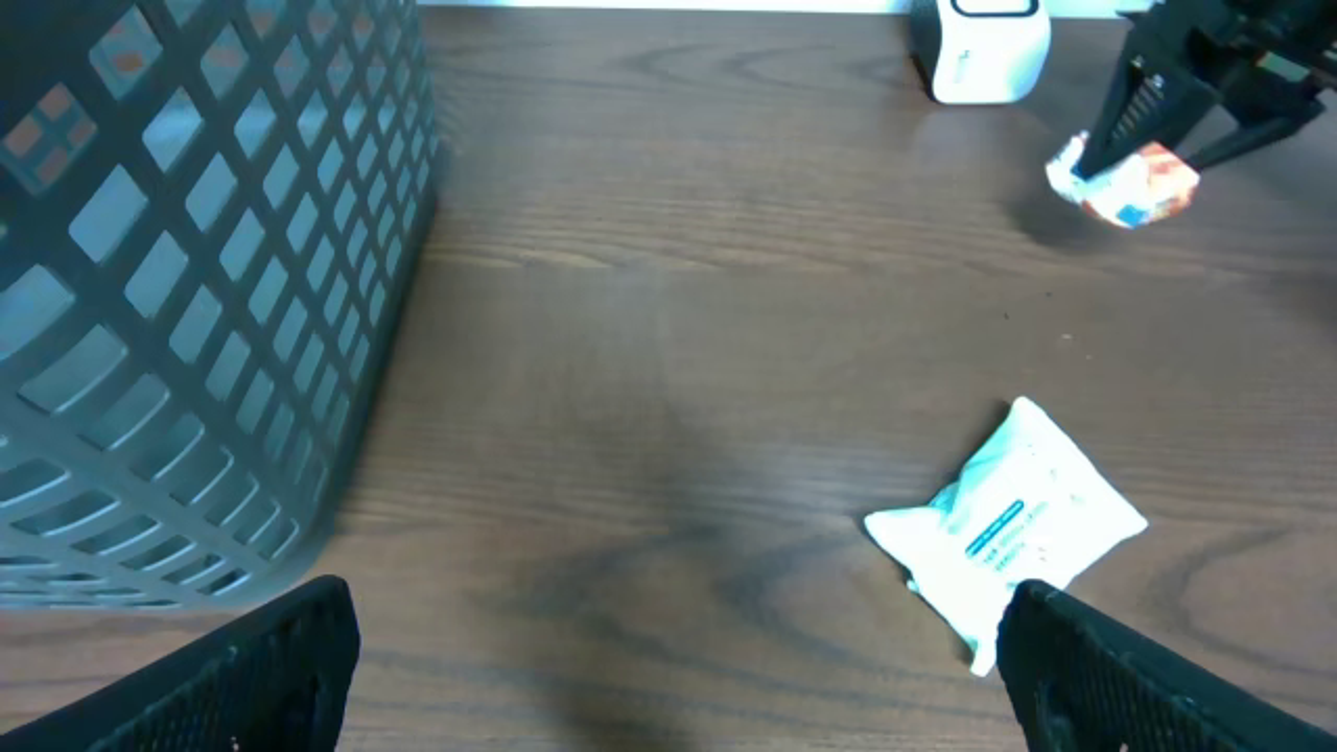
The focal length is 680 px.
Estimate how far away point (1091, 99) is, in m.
0.576
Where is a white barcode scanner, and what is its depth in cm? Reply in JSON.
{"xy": [976, 38], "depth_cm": 51.7}
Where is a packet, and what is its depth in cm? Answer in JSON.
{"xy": [1024, 523], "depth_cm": 32.8}
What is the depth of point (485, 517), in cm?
34.9
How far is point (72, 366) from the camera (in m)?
0.168
